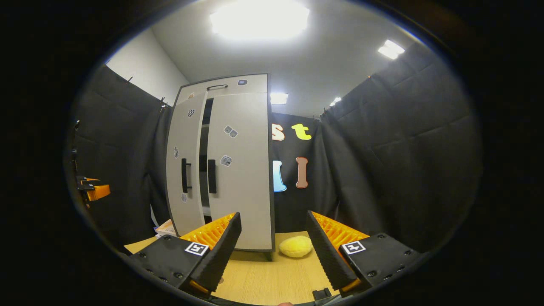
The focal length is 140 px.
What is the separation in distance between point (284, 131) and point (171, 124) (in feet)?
3.237

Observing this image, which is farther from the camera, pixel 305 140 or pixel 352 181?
pixel 305 140

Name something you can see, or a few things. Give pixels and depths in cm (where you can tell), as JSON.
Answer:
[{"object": "table", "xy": [263, 276]}, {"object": "cabinet", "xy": [238, 170], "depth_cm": 51.3}]

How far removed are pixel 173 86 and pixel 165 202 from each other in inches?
100.31

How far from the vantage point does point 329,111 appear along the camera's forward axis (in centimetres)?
129.6

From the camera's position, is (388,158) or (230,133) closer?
(230,133)

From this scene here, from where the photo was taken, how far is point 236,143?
523mm

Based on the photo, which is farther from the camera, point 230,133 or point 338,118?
point 338,118

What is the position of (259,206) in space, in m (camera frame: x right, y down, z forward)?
(-0.049, 0.224, 0.494)

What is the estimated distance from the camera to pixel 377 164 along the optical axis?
2.457 feet

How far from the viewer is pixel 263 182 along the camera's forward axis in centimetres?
50.5

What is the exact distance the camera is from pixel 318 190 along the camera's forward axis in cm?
120.4

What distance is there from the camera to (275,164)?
3.386 feet

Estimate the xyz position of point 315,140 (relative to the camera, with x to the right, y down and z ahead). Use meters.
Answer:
(0.465, -0.184, 1.392)

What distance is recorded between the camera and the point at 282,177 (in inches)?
42.24

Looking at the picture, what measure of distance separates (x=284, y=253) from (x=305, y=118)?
4.890ft

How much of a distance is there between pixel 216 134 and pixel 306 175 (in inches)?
35.41

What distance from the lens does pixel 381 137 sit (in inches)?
27.83
